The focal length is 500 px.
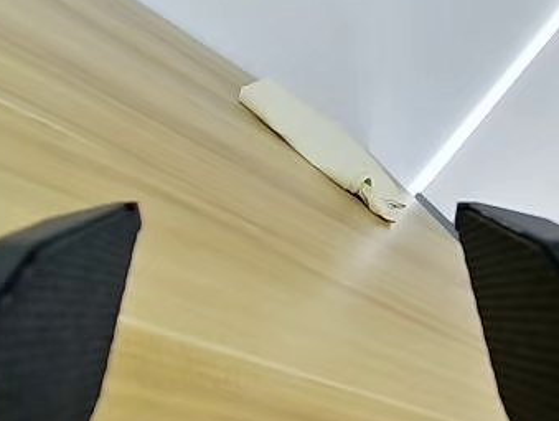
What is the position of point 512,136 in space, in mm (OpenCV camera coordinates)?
(380, -123, 835)

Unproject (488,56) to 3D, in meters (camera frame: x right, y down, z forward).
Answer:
(0.336, -0.248, 0.809)

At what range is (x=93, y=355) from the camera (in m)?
0.083

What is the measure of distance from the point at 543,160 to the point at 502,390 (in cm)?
81.6

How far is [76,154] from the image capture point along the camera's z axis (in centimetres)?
23.8

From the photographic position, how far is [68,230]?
0.072 m

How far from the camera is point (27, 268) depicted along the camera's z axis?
0.205ft

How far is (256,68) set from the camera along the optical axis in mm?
691

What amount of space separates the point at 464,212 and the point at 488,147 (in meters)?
0.831

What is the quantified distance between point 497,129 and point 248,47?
1.495 feet

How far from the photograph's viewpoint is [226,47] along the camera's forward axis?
2.154 feet

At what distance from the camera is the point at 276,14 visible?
65.5 centimetres

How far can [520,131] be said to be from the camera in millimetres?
828

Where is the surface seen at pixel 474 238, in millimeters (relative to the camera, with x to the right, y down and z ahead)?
(35, 5, 93)

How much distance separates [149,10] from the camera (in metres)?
0.604
